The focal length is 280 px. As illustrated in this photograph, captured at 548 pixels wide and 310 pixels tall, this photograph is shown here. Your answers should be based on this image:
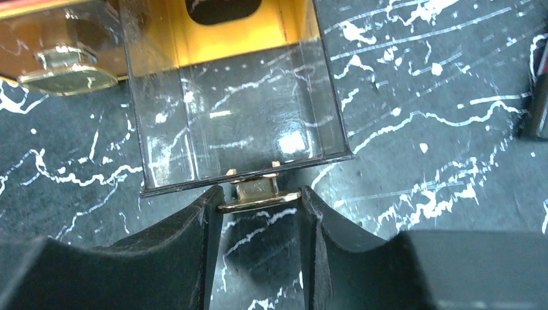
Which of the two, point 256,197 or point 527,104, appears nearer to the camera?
point 256,197

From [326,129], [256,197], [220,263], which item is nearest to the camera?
[220,263]

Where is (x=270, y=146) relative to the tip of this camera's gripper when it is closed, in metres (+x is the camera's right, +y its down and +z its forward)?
(0.005, -0.025, 0.021)

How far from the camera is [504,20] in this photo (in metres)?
0.17

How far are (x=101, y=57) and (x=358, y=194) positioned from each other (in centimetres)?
15.6

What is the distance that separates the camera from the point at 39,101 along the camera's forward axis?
17.8 cm

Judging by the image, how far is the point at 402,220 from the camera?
0.541 ft

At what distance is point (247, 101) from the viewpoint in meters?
0.17

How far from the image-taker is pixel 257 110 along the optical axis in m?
0.17

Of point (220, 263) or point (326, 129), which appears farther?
point (326, 129)

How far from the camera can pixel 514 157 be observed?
164 millimetres

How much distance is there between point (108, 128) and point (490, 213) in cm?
23.8

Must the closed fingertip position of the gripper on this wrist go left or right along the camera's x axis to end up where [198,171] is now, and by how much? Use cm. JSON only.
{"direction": "left", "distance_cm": 3.9}

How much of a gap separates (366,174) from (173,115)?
0.12m

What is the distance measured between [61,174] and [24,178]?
24 millimetres

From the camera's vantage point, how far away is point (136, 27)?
0.13 meters

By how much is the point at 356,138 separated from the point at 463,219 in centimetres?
7.8

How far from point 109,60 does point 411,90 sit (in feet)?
0.56

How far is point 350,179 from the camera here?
16.7 cm

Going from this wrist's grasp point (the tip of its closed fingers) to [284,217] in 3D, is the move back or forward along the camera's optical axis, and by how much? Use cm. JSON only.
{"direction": "back", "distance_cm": 5.2}

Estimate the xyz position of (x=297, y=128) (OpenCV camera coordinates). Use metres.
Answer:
(0.014, -0.018, 0.170)

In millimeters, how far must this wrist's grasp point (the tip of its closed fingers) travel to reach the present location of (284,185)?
24

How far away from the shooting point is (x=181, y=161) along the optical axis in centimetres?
16.1

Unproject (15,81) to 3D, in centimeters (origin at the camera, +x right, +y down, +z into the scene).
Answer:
(-12.4, -3.7, 13.3)

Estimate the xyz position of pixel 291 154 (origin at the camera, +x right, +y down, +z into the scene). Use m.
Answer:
(0.010, -0.002, 0.170)

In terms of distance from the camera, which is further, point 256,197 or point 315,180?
point 315,180

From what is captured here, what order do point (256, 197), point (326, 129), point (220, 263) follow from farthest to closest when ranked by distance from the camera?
point (326, 129) → point (256, 197) → point (220, 263)
